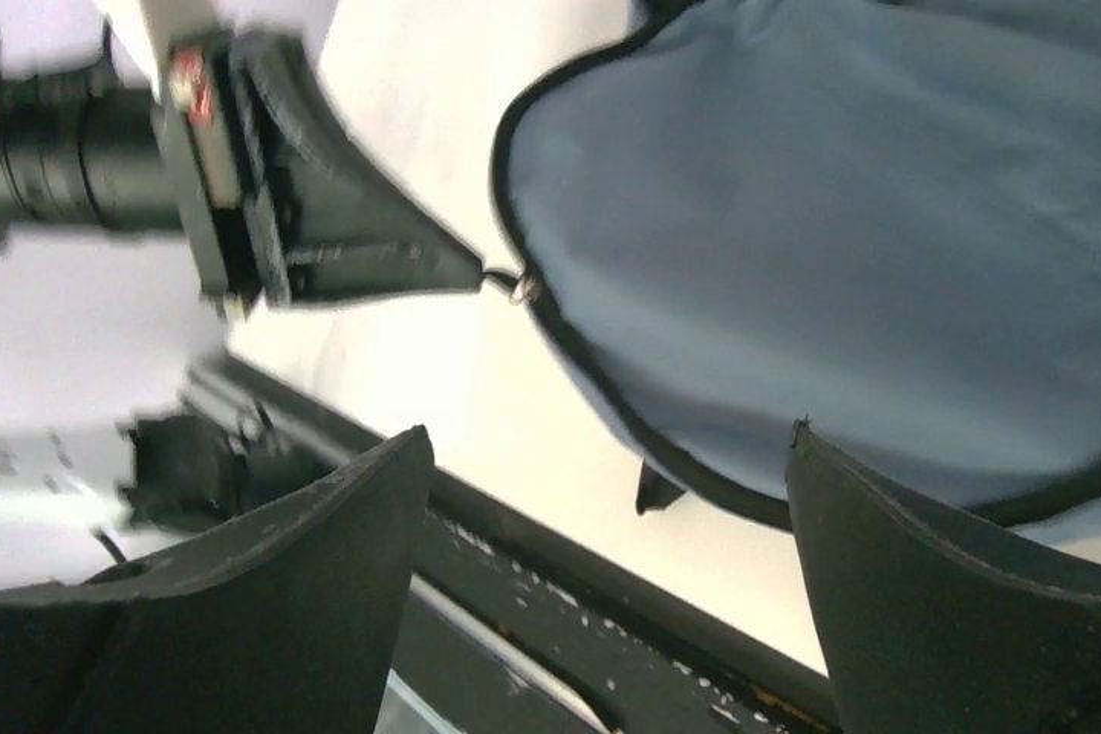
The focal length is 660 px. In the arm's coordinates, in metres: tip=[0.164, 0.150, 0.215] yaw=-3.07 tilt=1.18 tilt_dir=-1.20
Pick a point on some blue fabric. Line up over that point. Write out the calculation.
Blue fabric: pixel (909, 230)
Where the gripper would land: (864, 469)
Gap right in the picture ≈ 0.042 m
Gap up in the picture ≈ 0.090 m
Picture right, in the arm's axes = (cos(yaw), sin(yaw)) = (cos(-3.07), sin(-3.07)) = (-0.997, -0.072)
Picture up, in the arm's axes = (-sin(yaw), cos(yaw)) = (0.072, -0.997)
Move = gap right × picture right + gap up × picture up = 0.042 × (-0.997, -0.072) + 0.090 × (0.072, -0.997) = (-0.035, -0.093) m
New position = tip + move = (0.164, 0.150) + (-0.035, -0.093) = (0.129, 0.057) m
Distance to move = √((-0.035)² + (-0.093)²) = 0.099 m
Lined up before the move (within 0.02 m)? 0.099 ≥ 0.02, so no
